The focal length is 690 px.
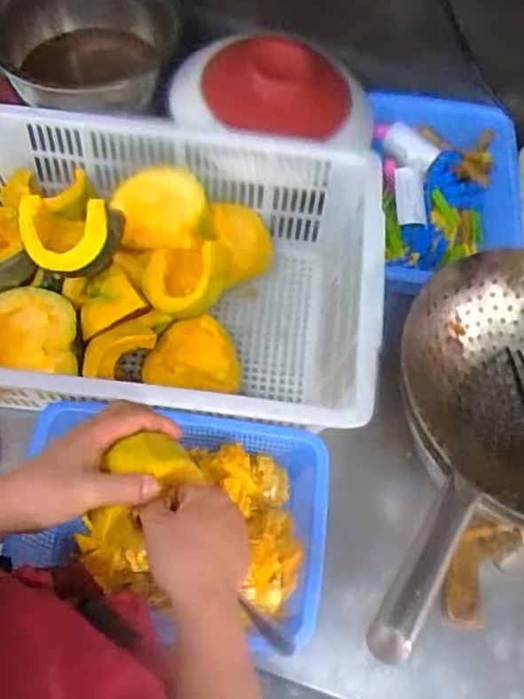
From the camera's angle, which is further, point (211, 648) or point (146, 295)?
point (146, 295)

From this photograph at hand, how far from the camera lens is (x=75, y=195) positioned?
833mm

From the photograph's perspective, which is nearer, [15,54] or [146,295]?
[146,295]

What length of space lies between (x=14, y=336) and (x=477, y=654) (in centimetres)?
61.7

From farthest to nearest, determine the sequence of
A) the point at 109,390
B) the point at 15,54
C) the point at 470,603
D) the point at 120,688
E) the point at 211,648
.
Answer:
the point at 15,54 > the point at 470,603 > the point at 109,390 > the point at 211,648 > the point at 120,688

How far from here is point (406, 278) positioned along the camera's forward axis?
0.85 metres

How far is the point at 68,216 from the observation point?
2.738ft

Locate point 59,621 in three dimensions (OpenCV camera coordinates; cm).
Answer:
(-11.8, 15.8, 39.1)

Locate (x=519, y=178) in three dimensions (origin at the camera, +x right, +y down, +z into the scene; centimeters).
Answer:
(35.9, -23.8, 96.8)

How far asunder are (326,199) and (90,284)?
30.9cm

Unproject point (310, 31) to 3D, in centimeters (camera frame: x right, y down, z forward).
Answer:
(7.5, -49.5, 109.7)

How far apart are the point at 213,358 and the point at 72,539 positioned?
258 millimetres

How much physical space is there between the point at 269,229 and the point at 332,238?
8.7 cm

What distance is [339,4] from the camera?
40.59 inches

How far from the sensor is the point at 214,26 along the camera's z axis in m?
1.11

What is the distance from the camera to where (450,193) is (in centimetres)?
98.2

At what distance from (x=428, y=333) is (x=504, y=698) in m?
0.39

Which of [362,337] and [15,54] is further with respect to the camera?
[15,54]

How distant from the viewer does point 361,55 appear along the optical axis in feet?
3.62

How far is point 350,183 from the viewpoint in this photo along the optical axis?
82.9cm

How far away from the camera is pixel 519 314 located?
2.521 feet

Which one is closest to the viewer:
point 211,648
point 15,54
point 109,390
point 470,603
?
point 211,648

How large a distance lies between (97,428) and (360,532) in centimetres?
37.0
